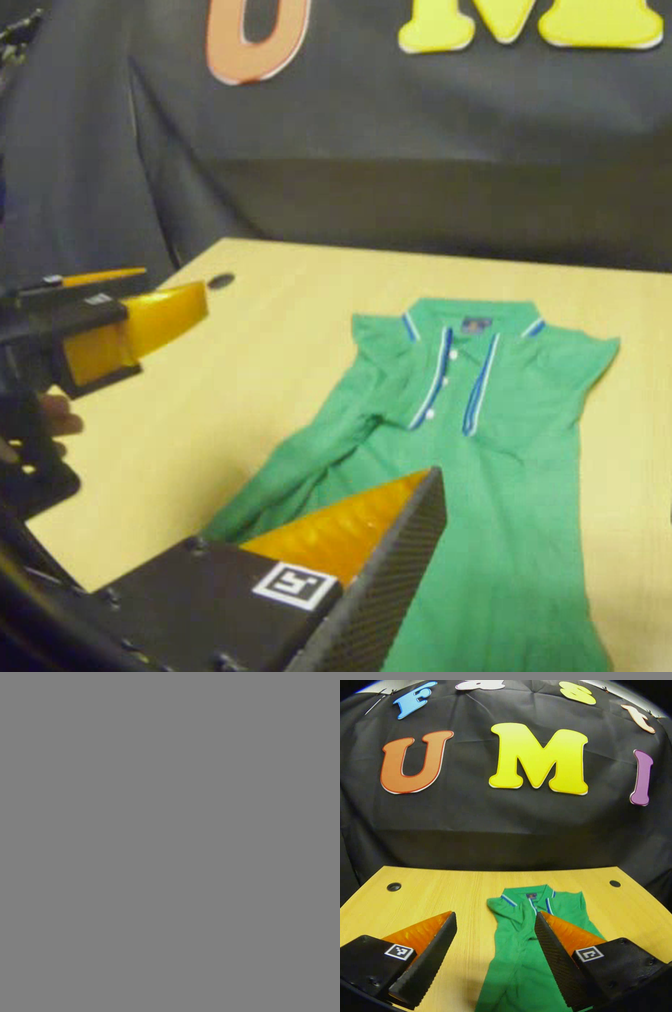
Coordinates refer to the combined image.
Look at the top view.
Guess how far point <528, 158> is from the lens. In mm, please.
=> 515 mm
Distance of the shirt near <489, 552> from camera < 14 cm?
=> No
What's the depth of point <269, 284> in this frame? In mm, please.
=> 771 mm
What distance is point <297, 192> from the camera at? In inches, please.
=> 30.8 in
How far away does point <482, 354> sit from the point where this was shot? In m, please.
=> 0.500 m
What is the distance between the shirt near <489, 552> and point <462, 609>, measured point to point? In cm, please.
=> 5.9 cm
